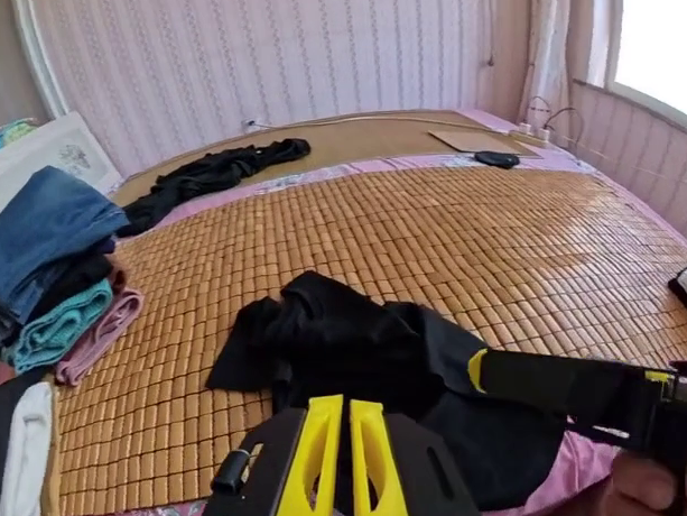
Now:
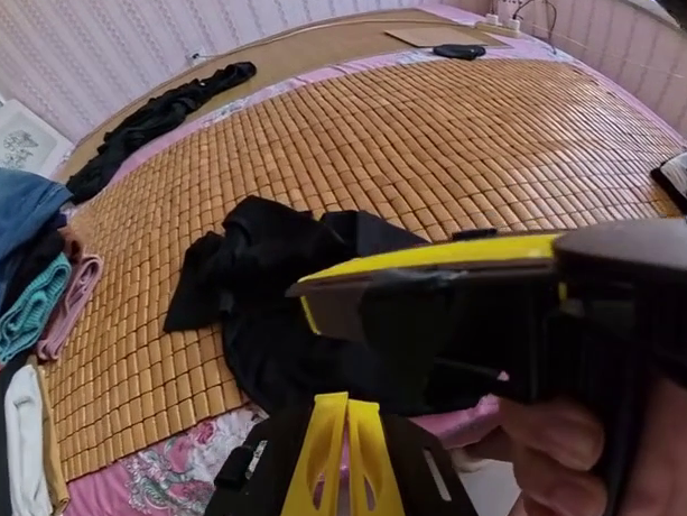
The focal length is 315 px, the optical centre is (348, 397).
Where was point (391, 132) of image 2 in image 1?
[442, 233]
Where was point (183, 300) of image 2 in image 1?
[231, 359]
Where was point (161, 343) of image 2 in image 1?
[201, 399]
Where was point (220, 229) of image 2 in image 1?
[277, 296]
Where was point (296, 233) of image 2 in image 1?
[361, 316]
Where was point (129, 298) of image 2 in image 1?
[168, 345]
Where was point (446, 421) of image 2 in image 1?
[491, 515]
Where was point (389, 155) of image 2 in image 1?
[441, 254]
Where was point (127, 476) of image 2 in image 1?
out of view
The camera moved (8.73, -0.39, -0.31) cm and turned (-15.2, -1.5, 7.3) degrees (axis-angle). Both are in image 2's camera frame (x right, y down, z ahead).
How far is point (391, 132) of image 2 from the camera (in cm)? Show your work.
Match in image 1: (442, 233)
Lens distortion: too large to triangulate
Depth ≈ 55.2 cm
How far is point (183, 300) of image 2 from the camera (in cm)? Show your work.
Match in image 1: (231, 359)
Lens distortion: too large to triangulate
Depth ≈ 49.7 cm
